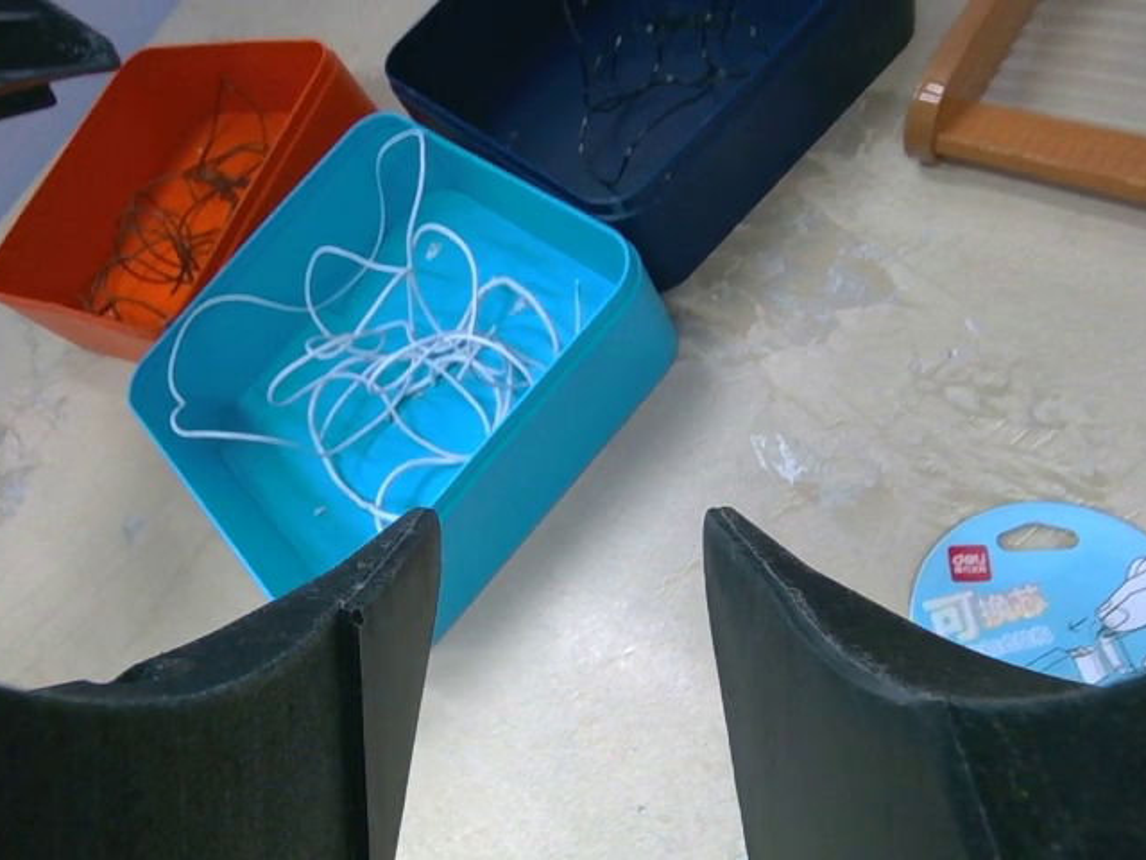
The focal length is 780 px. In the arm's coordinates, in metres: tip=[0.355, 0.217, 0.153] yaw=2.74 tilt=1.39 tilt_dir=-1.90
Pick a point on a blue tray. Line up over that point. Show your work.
Blue tray: at (557, 450)
Spot straight below the gripper: (726, 664)
Gap right in the image ≈ -0.052 m
Gap up in the image ≈ 0.078 m
Image right, in the arm's axes = (cos(yaw), sin(yaw)) = (cos(2.74), sin(2.74)) = (-0.920, 0.391)
Image up, in the arm's axes = (-sin(yaw), cos(yaw)) = (-0.391, -0.920)
Move = gap right × image right + gap up × image up = -0.052 × (-0.920, 0.391) + 0.078 × (-0.391, -0.920) = (0.017, -0.092) m
New position = tip + move = (0.355, 0.217) + (0.017, -0.092) = (0.372, 0.125) m
Distance to move = √(0.017² + (-0.092)²) = 0.094 m
Already lined up (within 0.02 m)? 0.094 ≥ 0.02, so no
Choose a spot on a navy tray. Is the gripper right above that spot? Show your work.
Navy tray: at (769, 172)
Spot straight below the gripper: (726, 664)
Gap right in the image ≈ 0.040 m
Gap up in the image ≈ 0.198 m
Image right, in the arm's axes = (cos(yaw), sin(yaw)) = (cos(2.74), sin(2.74)) = (-0.920, 0.391)
Image up, in the arm's axes = (-sin(yaw), cos(yaw)) = (-0.391, -0.920)
Move = gap right × image right + gap up × image up = 0.040 × (-0.920, 0.391) + 0.198 × (-0.391, -0.920) = (-0.114, -0.167) m
New position = tip + move = (0.355, 0.217) + (-0.114, -0.167) = (0.241, 0.050) m
Distance to move = √((-0.114)² + (-0.167)²) = 0.202 m
Lined up (within 0.02 m)? 0.202 ≥ 0.02, so no
